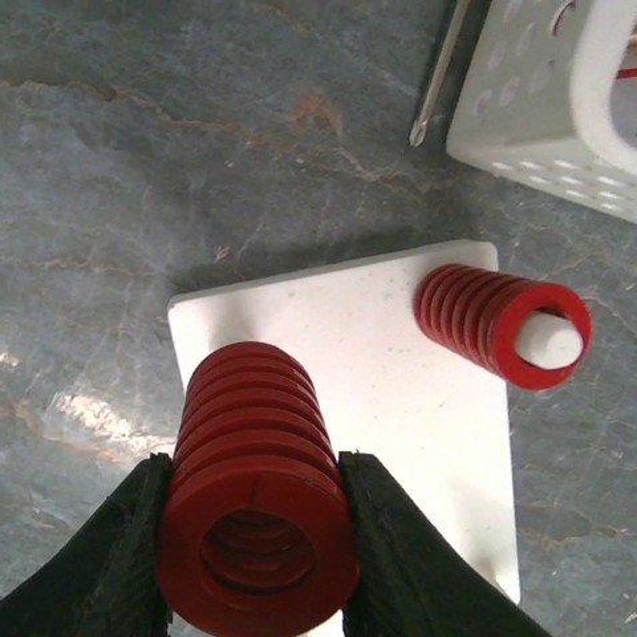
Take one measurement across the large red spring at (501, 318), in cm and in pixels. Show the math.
Actual size ≈ 2.6 cm
Endpoints: (479, 363), (522, 278)
Size in the image = sqrt((522 - 479)^2 + (363 - 278)^2) = 95 px
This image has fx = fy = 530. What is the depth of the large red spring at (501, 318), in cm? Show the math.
Distance from the camera = focal length * actual size / size in the image = 530 * 2.6 / 95 = 14.5 cm
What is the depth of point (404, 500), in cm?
7.9
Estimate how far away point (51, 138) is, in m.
0.18
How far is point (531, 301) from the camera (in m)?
0.14
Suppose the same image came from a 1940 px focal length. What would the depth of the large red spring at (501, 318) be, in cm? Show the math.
Distance from the camera = focal length * actual size / size in the image = 1940 * 2.6 / 95 = 53.1 cm
